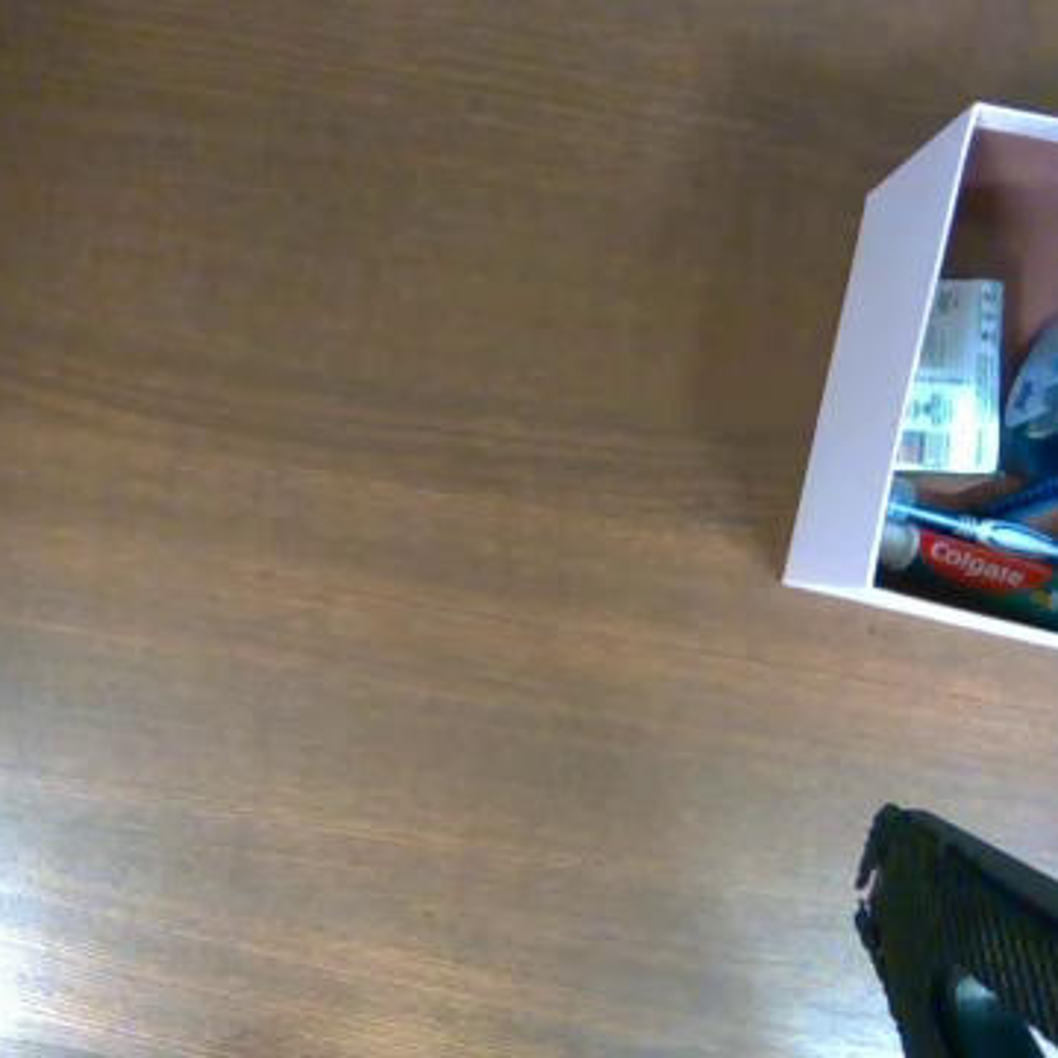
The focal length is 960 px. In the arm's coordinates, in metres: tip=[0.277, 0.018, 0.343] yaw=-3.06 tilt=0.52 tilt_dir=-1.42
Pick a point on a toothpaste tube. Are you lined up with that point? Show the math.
Toothpaste tube: at (983, 577)
Where the gripper would land: (451, 649)
Gap right in the image ≈ 0.243 m
Gap up in the image ≈ 0.035 m
Image right, in the arm's axes = (cos(yaw), sin(yaw)) = (cos(-3.06), sin(-3.06)) = (-0.997, -0.082)
Image up, in the arm's axes = (-sin(yaw), cos(yaw)) = (0.082, -0.997)
Move = gap right × image right + gap up × image up = 0.243 × (-0.997, -0.082) + 0.035 × (0.082, -0.997) = (-0.239, -0.055) m
Goal = tip + move = (0.277, 0.018) + (-0.239, -0.055) = (0.038, -0.037) m
Length of the move = √((-0.239)² + (-0.055)²) = 0.245 m
Lined up (within 0.02 m)? 0.245 ≥ 0.02, so no
